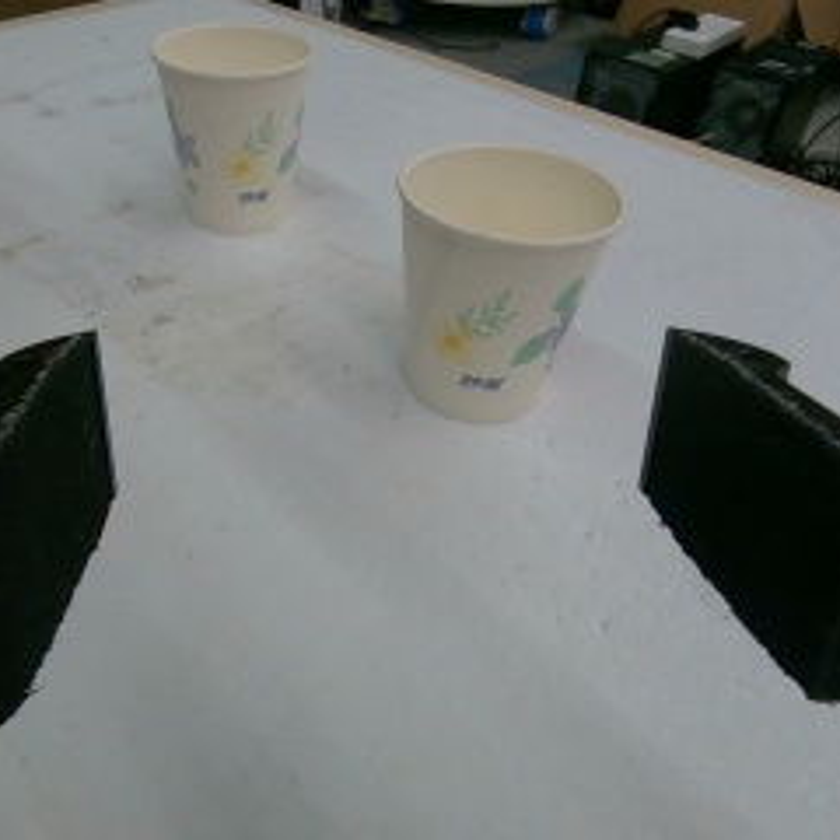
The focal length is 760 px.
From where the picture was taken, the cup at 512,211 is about 0.27 metres away.
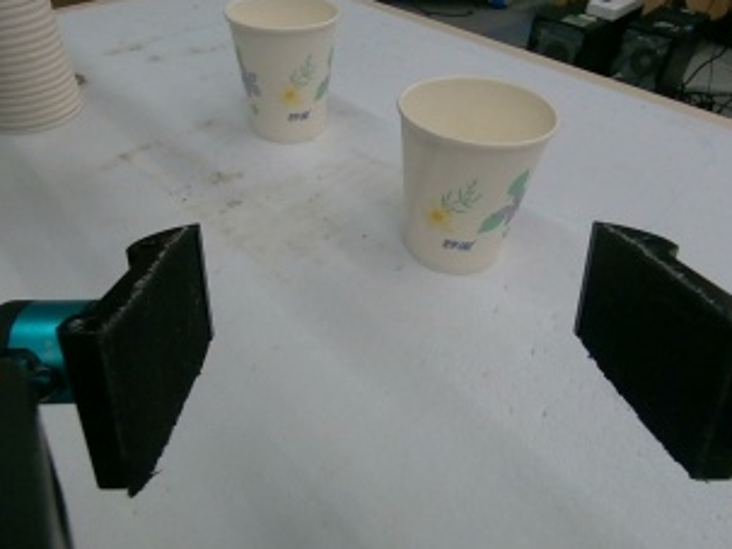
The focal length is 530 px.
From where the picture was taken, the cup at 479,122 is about 0.27 metres away.
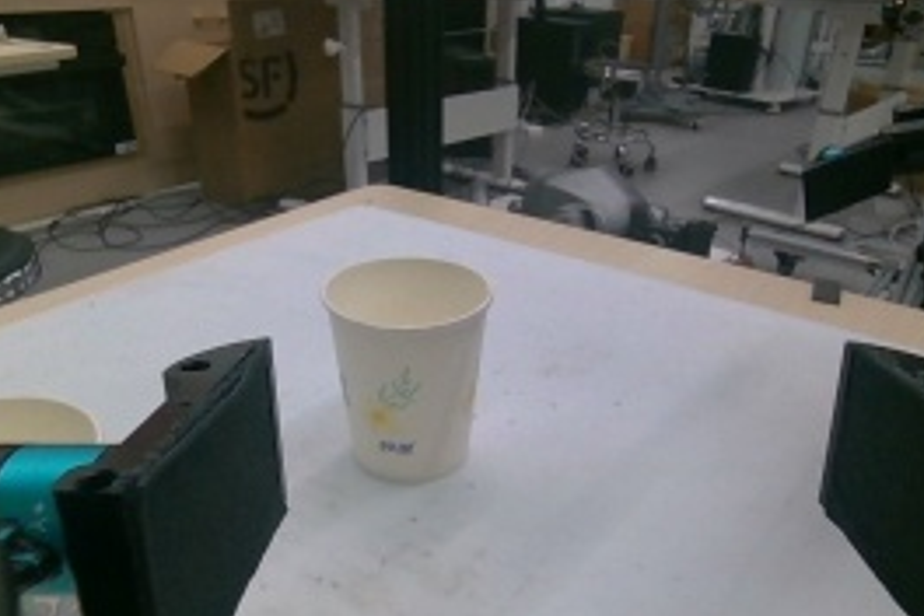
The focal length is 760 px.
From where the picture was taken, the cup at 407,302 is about 0.35 metres away.
